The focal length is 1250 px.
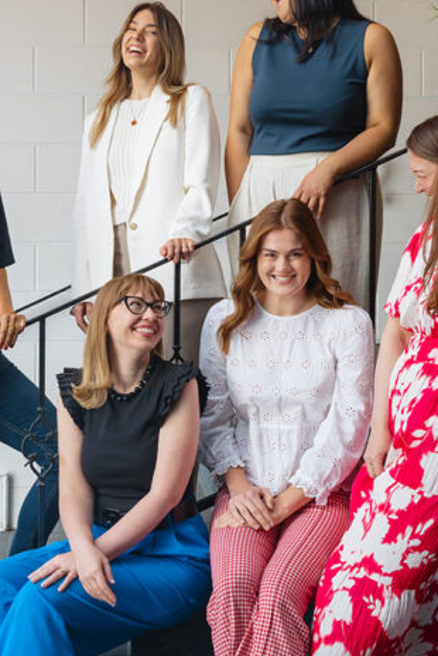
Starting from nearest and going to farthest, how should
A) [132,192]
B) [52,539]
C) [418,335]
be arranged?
[418,335], [132,192], [52,539]

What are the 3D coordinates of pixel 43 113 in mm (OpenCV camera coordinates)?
(-668, -814, 4679)

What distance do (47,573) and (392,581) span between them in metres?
0.77

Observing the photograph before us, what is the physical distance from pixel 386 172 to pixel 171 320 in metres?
1.54

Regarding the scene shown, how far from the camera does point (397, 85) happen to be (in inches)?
128

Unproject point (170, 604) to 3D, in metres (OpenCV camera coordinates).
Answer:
(-0.11, 0.65, 3.00)

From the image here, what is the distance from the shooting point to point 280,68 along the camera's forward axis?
326 centimetres

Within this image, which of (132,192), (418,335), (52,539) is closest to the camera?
(418,335)

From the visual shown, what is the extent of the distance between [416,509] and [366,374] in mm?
421

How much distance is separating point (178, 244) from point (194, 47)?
174 cm

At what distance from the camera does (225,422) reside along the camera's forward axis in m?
3.13

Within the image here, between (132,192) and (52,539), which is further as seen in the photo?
(52,539)

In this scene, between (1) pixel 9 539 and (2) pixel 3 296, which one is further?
(1) pixel 9 539

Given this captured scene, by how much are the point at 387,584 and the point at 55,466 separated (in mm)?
1069

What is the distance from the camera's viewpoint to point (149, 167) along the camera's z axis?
3318mm

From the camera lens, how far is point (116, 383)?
304 cm

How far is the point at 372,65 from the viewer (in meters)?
3.22

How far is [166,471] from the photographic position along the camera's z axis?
2.98 metres

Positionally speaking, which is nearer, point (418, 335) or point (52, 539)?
point (418, 335)

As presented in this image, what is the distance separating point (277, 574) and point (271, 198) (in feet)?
3.31

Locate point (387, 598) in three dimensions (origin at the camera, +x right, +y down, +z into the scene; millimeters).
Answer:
(361, 577, 2730)

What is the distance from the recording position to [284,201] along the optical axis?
301 centimetres

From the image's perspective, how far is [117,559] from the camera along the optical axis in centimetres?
300
